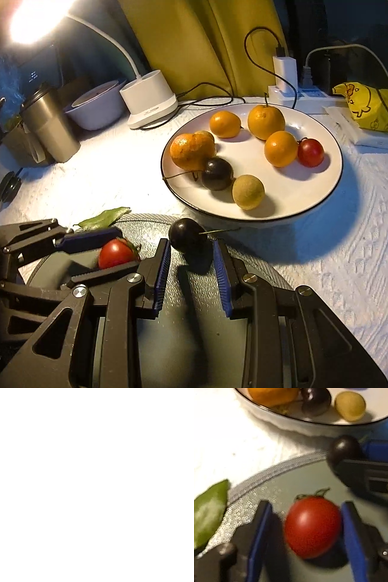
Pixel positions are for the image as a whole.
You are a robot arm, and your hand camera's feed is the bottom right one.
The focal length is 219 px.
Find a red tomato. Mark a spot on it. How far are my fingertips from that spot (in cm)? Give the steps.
Where the fingertips would meet: pixel (304, 510), depth ≈ 13.1 cm
Red tomato: pixel (312, 528), depth ≈ 10.2 cm
Forward = object depth - fingertip depth = 10.2 - 13.1 = -2.9 cm
Right of the fingertips ≈ 0.4 cm
Down from the fingertips ≈ 0.2 cm
Total distance = √(forward² + right² + down²) = √((-2.9)² + 0.4² + 0.2²) = 2.9 cm
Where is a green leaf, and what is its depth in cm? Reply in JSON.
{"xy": [201, 521], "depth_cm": 11.8}
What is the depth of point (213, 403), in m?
0.191
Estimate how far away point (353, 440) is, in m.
0.143
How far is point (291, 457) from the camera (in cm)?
16.4
